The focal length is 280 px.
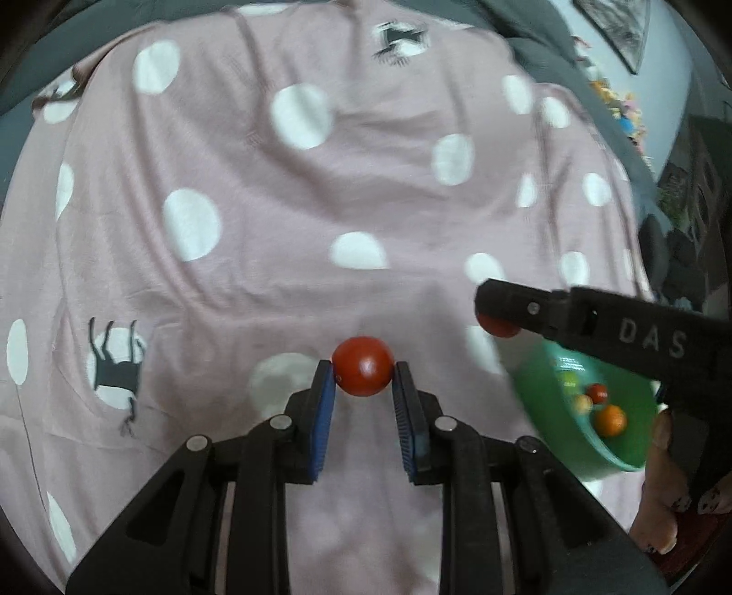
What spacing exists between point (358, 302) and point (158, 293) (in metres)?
0.198

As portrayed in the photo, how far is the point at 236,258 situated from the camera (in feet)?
0.801

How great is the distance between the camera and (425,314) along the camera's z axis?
0.933 feet

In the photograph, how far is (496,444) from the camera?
0.074 metres

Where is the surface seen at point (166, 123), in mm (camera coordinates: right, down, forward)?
(-200, -175, 186)

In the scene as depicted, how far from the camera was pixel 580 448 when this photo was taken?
0.146 meters

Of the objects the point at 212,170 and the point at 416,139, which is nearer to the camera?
the point at 212,170

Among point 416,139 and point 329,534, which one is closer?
point 329,534

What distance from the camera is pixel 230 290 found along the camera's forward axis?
0.240 m

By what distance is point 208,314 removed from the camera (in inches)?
9.21

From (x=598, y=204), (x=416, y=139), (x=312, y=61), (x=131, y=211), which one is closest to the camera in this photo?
(x=131, y=211)

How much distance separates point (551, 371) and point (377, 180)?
264mm

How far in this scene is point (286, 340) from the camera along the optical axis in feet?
0.830

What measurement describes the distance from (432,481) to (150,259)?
0.878ft

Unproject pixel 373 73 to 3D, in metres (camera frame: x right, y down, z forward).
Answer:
(0.007, -0.247, 0.234)

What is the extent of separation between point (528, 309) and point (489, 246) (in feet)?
1.104

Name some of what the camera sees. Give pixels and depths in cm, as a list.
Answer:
- red cherry tomato (363, 366): 12.8 cm
- pink polka-dot cloth (284, 220): 29.0 cm

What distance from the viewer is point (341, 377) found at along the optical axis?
0.131 m
